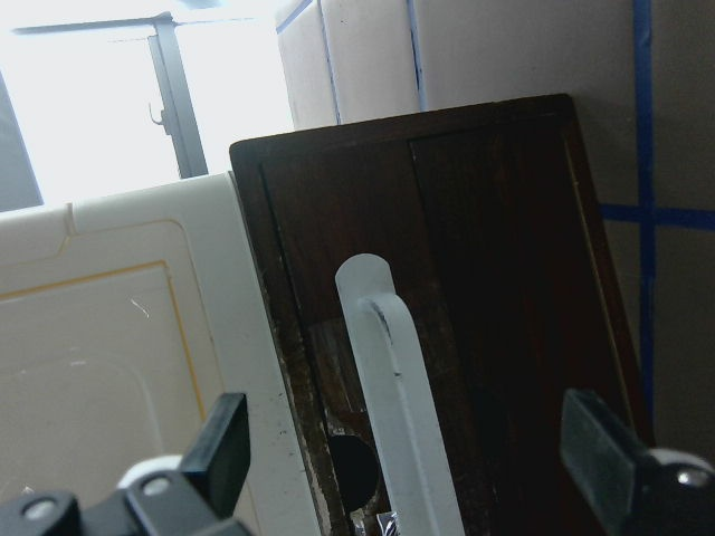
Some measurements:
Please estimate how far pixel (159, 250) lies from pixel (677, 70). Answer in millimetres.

About 259 millimetres apart.

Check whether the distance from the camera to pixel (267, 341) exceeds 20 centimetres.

Yes.

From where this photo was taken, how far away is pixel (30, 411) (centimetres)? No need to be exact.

22 centimetres or so.

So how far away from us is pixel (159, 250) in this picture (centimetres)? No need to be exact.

Around 24 centimetres.

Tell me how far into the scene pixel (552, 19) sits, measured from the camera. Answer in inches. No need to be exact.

Somewhere near 12 inches.

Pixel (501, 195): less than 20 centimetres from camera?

No.

